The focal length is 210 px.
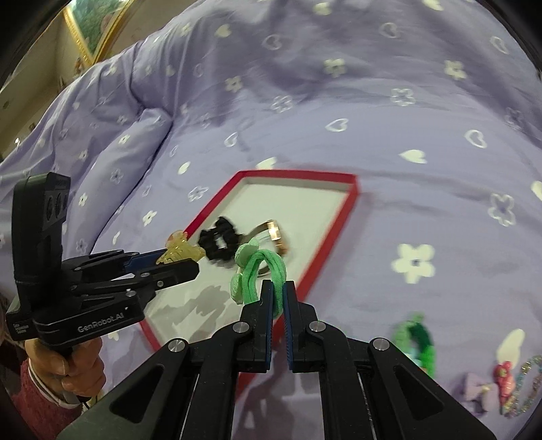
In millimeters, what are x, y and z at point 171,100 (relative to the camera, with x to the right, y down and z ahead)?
(-348, -444, 536)

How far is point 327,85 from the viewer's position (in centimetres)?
32.4

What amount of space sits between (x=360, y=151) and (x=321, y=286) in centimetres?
19.8

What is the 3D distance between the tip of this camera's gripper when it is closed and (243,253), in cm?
3.5

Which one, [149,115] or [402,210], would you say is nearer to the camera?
[402,210]

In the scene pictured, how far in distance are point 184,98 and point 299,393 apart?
2.358ft

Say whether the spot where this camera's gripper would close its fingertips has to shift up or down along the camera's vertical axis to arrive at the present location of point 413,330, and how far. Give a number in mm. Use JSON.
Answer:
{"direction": "down", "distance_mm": 40}

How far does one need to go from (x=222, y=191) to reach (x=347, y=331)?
0.913 ft

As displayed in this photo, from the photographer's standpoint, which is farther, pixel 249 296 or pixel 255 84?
pixel 255 84

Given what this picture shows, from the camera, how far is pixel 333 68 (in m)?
0.299

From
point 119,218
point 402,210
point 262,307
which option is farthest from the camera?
point 119,218

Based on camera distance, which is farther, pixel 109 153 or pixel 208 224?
pixel 109 153

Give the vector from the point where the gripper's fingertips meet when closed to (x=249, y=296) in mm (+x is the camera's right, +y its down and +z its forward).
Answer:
(-18, 5, 1)

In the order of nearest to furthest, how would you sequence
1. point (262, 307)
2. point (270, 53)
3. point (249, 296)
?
point (262, 307) < point (249, 296) < point (270, 53)

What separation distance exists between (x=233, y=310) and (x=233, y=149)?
336 millimetres

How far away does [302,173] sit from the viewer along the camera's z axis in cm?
27.2

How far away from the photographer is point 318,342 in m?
0.069

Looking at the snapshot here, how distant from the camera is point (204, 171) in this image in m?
0.417

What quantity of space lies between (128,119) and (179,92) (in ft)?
1.176

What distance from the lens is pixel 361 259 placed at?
18.8cm

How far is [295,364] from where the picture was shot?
0.201ft

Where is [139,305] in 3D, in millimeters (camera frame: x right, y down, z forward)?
(-84, 45, 103)

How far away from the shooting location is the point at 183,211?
0.365 m

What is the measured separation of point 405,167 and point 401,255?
12.2cm

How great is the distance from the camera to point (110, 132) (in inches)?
22.75

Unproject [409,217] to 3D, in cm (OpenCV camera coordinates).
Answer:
(14.2, -1.6, 18.8)

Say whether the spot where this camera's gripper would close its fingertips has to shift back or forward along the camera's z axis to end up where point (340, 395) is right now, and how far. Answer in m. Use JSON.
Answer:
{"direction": "back", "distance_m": 0.088}
